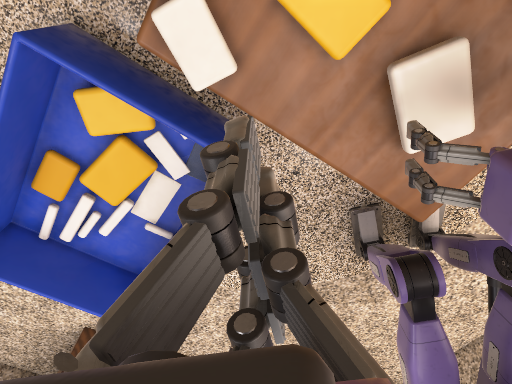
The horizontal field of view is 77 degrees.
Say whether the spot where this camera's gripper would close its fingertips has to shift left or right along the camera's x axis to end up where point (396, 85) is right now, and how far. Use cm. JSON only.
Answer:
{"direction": "right", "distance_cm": 18.7}

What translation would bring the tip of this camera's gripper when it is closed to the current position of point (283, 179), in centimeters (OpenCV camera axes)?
(8.5, -4.4, 86.8)

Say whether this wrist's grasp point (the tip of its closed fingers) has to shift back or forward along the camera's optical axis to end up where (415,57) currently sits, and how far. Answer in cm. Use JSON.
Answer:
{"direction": "forward", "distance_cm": 26.4}

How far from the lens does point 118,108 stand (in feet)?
2.767

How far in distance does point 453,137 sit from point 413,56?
0.137m

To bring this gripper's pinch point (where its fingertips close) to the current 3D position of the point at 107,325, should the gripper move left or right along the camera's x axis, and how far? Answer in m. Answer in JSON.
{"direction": "left", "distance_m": 0.030}

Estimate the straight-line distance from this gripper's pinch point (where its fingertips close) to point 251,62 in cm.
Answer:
34.1

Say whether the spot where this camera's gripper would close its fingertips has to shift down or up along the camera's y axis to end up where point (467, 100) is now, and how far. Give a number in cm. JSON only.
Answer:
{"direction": "up", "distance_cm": 12.9}

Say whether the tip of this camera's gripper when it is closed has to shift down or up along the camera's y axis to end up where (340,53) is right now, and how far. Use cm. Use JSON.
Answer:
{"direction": "up", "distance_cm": 18.0}

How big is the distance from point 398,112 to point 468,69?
3.78 inches

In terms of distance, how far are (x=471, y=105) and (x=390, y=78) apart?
12.1cm

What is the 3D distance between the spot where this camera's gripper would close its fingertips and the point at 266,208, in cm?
2.6

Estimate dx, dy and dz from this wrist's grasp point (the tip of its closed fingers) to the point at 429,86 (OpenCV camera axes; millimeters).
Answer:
(230, -145, 278)

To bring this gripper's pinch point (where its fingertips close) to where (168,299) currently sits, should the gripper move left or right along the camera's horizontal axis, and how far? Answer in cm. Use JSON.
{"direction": "left", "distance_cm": 2.1}

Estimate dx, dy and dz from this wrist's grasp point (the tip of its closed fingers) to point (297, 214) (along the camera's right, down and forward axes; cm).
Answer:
(13.8, 7.2, 93.9)

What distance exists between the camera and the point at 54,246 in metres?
1.113

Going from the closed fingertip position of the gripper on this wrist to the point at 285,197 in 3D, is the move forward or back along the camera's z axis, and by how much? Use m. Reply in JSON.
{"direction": "back", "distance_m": 0.022}

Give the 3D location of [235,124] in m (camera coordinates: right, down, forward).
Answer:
(-0.009, -0.029, 0.138)

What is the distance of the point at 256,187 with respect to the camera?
0.382ft

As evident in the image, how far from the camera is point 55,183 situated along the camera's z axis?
0.976 metres
